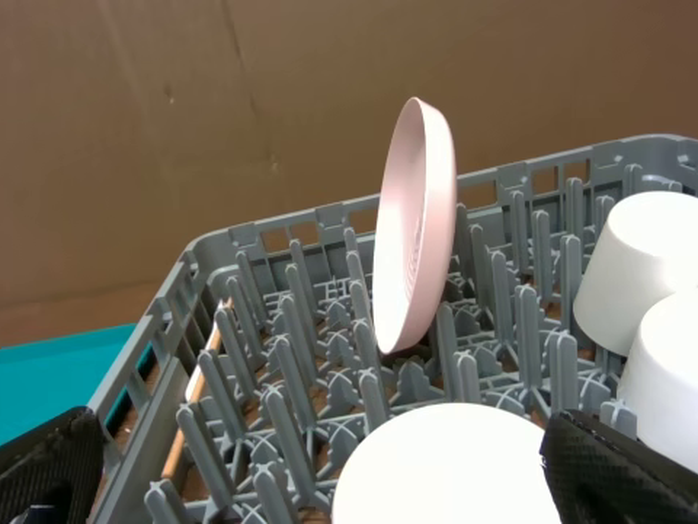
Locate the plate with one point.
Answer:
(415, 219)

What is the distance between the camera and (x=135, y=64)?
545 mm

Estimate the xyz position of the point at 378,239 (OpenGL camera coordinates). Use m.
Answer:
(0.026, 0.020, -0.421)

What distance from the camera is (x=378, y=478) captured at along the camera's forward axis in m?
0.192

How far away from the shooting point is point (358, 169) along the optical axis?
0.588 meters

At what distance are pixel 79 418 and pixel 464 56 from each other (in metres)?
0.541

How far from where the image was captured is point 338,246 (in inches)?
19.52

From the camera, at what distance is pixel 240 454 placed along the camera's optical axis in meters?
0.324

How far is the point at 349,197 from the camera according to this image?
23.79 inches

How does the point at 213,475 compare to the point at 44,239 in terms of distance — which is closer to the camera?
the point at 213,475

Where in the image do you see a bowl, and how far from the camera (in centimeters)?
(445, 466), 19.1 centimeters

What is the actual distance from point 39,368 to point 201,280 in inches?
9.05

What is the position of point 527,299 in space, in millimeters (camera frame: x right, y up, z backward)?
(109, -23, -296)

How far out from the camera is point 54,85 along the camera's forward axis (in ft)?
1.838

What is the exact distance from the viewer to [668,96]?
0.538m

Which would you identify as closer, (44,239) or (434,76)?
(434,76)

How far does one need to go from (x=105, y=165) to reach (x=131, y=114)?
8.2 centimetres

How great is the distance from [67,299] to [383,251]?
0.542 metres

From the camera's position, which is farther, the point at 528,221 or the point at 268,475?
the point at 528,221
